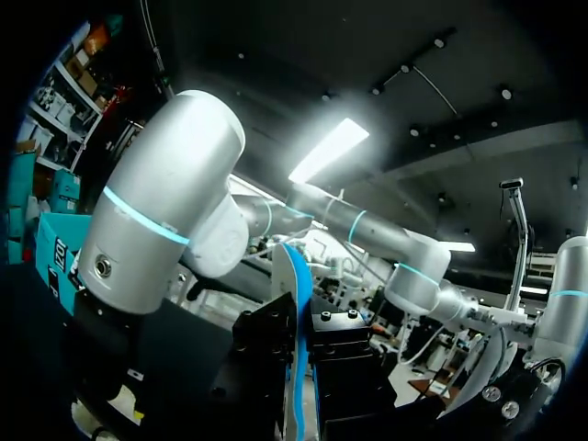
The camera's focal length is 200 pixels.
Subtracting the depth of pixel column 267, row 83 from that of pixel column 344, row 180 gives one hundred thirty-seven centimetres.
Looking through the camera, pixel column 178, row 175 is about eleven centimetres away.
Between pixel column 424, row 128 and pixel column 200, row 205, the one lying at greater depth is pixel column 424, row 128.
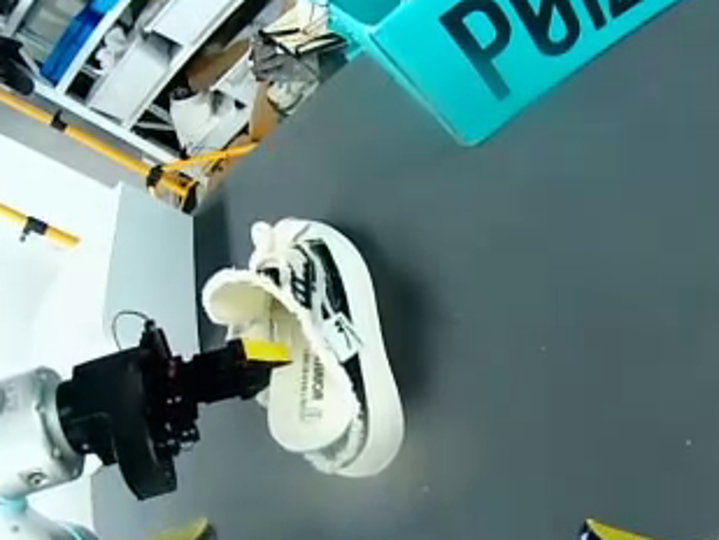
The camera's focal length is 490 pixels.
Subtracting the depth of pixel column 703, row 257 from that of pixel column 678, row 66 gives seven centimetres.
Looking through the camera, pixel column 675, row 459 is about twenty-three centimetres away.
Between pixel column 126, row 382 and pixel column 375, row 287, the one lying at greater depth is pixel column 375, row 287.
